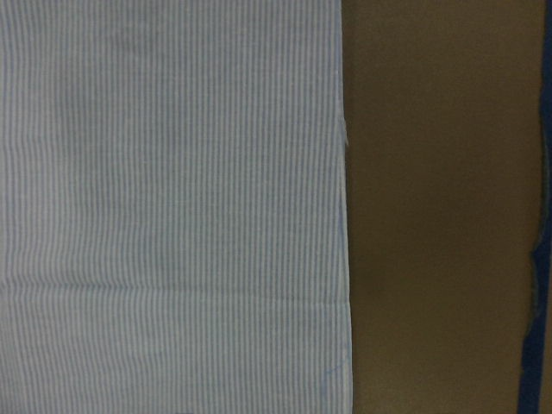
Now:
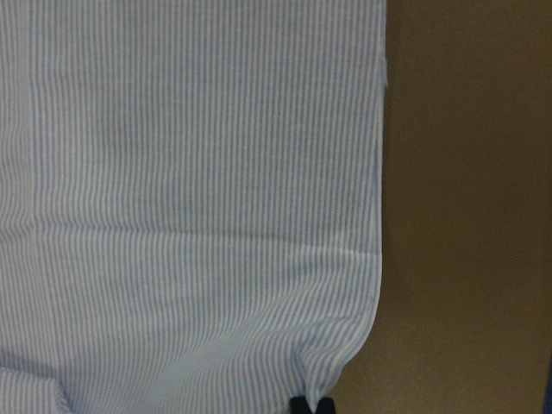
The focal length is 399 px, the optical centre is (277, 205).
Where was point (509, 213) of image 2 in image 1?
[470, 260]
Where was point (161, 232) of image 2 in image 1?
[133, 289]
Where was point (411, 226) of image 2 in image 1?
[378, 276]
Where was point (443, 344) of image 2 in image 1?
[416, 392]
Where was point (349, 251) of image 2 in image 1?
[319, 303]
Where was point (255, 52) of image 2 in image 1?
[222, 114]
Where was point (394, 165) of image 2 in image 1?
[358, 217]
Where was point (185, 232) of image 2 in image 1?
[156, 288]
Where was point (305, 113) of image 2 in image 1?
[271, 171]
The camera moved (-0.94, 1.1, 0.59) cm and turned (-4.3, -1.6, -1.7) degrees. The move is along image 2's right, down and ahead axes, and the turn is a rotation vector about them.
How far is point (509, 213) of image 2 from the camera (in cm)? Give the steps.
In image 1: (470, 260)
Lens distortion: small
Without the rotation = (470, 260) rotated by (4.3, 1.6, 1.7) degrees = (481, 236)
Shift in x = 481 − 509 = -28 px
Pixels from centre = 481 − 277 = 204 px
Depth = (focal length × move right − pixels from centre × move ahead) ÷ shift = (399 × (-0.94) − 204 × 0.59) ÷ (-28) = (-375.06 − 120.36) ÷ (-28) = -495.42 ÷ (-28) = 17.7 cm
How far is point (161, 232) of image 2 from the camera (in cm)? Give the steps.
In image 1: (133, 289)
Lens distortion: small
Without the rotation = (133, 289) rotated by (4.3, 1.6, 1.7) degrees = (145, 253)
Shift in y = 253 − 232 = 21 px
Pixels from centre = 253 − 205 = 48 px
Depth = (focal length × move down − pixels from centre × move ahead) ÷ shift = (399 × 1.1 − 48 × 0.59) ÷ 21 = (438.9 − 28.32) ÷ 21 = 410.58 ÷ 21 = 19.6 cm
